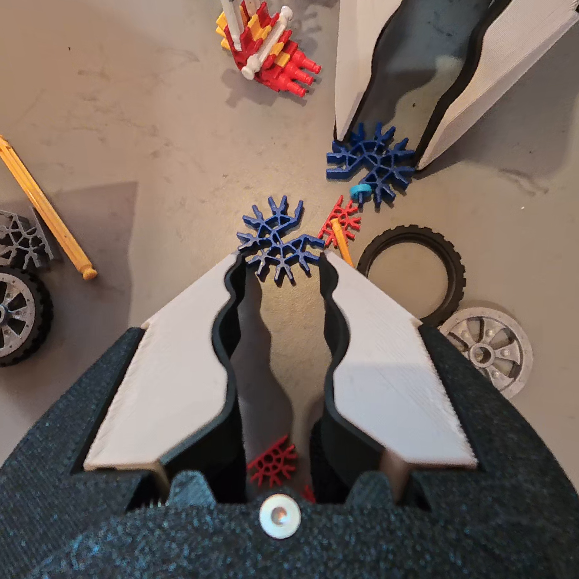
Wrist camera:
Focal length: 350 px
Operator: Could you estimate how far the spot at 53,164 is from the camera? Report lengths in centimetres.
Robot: Close to 16.9 cm.
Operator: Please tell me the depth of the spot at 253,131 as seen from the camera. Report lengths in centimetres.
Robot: I'd say 16.5 cm.
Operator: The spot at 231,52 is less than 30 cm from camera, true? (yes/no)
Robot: Yes
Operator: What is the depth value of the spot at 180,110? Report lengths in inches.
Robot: 6.6 in from the camera.
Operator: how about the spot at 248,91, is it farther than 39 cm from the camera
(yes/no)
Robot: No
